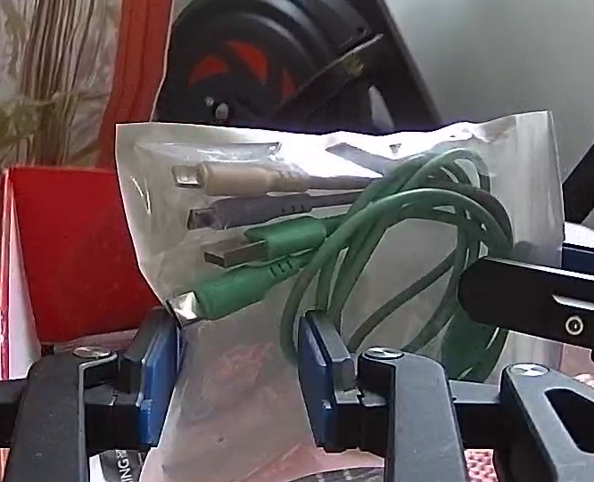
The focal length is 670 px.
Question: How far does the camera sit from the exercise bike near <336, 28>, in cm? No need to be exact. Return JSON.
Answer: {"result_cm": 106}

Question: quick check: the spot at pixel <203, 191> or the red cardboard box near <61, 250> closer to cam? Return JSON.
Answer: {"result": "spot at pixel <203, 191>"}

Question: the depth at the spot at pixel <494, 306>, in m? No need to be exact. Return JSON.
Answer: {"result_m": 0.19}

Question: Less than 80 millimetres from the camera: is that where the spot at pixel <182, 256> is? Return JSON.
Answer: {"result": false}

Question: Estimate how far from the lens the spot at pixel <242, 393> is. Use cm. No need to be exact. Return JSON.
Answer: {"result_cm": 17}

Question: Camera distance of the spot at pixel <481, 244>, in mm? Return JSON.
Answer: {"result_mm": 194}

